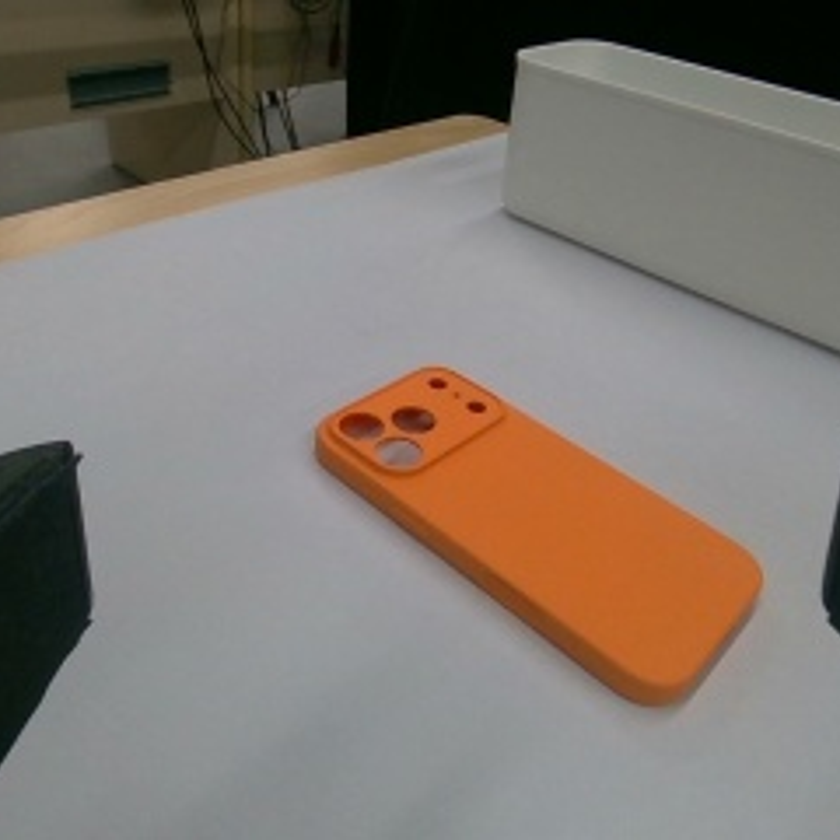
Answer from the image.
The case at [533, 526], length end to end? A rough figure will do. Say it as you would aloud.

one hundred forty-eight millimetres

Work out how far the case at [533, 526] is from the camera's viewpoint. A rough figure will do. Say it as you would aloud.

two hundred fifty-three millimetres

